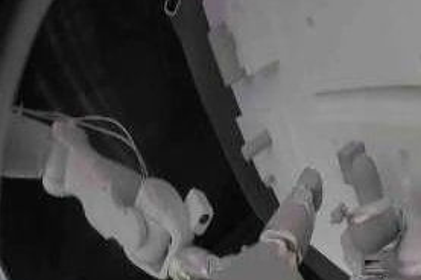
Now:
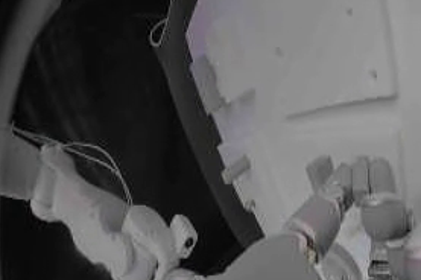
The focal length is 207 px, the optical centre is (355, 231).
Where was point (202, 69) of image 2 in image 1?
[221, 38]
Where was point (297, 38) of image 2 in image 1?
[333, 8]
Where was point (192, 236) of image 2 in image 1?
[207, 213]
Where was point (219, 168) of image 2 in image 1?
[238, 141]
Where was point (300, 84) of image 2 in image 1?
[334, 59]
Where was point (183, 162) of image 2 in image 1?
[200, 132]
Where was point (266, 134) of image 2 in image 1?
[291, 110]
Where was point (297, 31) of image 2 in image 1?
out of view
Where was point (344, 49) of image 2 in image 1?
[391, 25]
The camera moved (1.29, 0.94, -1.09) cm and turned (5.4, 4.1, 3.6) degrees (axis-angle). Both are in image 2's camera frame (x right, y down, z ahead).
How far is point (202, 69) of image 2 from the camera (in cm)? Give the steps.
In image 1: (221, 38)
Lens distortion: too large to triangulate
Estimated depth ~ 17.4 cm
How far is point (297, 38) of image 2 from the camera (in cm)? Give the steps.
In image 1: (333, 8)
Lens distortion: too large to triangulate
Estimated depth ~ 11.1 cm
